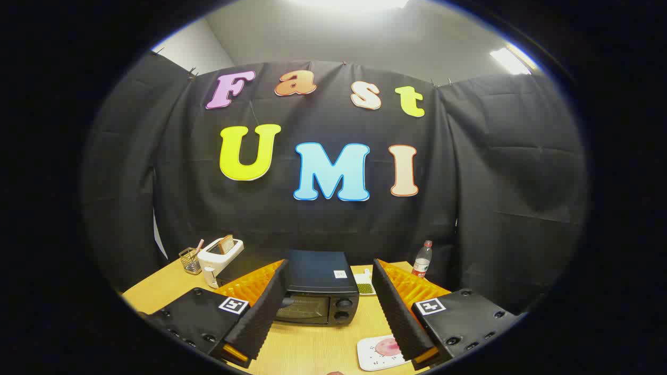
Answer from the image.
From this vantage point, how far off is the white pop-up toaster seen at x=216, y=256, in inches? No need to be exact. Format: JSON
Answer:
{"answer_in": 16}
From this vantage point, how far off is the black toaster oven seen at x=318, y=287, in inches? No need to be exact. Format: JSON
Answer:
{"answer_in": 12}
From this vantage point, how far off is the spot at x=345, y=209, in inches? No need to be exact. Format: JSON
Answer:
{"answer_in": 31}
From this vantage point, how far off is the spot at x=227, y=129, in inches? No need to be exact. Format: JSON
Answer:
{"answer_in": 28}
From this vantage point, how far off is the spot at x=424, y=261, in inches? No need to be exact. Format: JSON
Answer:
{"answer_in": 20}
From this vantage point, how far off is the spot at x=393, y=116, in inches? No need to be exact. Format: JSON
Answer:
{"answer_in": 33}
